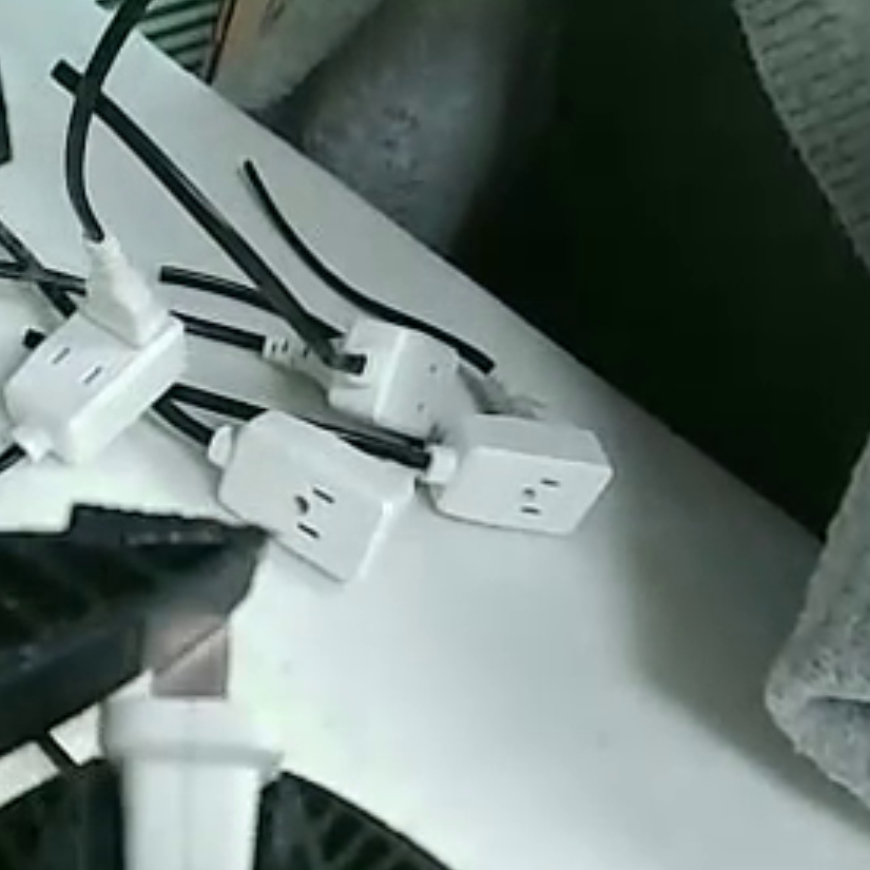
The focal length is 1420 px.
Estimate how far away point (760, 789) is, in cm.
40.2
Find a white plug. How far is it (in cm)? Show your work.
Location: (400, 390)
Edges: (382, 424), (413, 331)
Apparent size = √((413 - 382)² + (424 - 331)²) = 98 px
Real size ≈ 2.9 cm
Distance from the camera = focal length × real size / apparent size = 1420 × 2.9 / 98 = 42.0 cm
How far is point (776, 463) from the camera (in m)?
0.50
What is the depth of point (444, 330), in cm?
49.4
